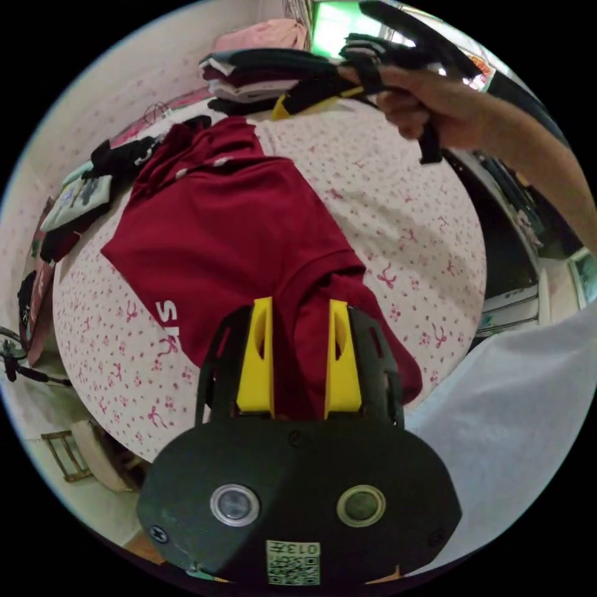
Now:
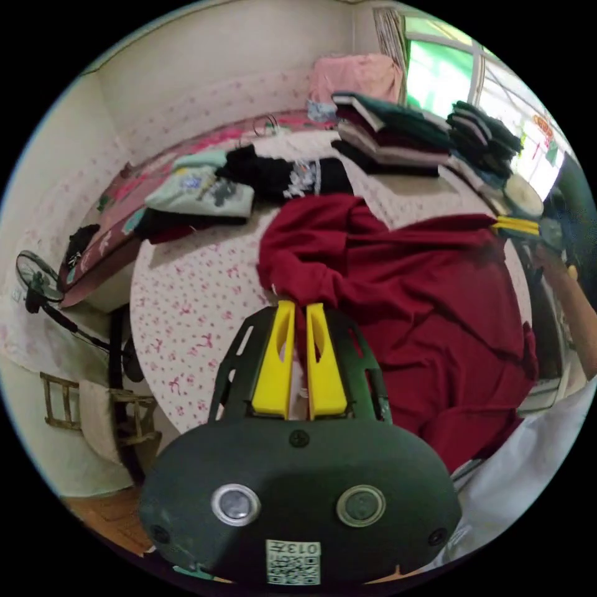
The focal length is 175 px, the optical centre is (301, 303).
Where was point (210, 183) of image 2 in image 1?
[80, 188]
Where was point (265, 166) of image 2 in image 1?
[125, 150]
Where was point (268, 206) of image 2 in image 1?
[129, 184]
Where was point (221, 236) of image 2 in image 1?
[95, 229]
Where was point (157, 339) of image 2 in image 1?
[67, 341]
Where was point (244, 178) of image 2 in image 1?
[105, 170]
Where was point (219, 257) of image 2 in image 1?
[93, 248]
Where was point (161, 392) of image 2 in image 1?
[77, 387]
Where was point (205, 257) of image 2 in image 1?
[85, 254]
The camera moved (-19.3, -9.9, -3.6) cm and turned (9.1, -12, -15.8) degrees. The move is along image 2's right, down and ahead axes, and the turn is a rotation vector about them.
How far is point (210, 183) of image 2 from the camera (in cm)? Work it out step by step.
Match in image 1: (80, 188)
Lens distortion: too large to triangulate
Depth by eye ≈ 32.0 cm
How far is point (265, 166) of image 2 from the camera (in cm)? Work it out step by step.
Match in image 1: (125, 150)
Lens distortion: too large to triangulate
Depth by eye ≈ 38.8 cm
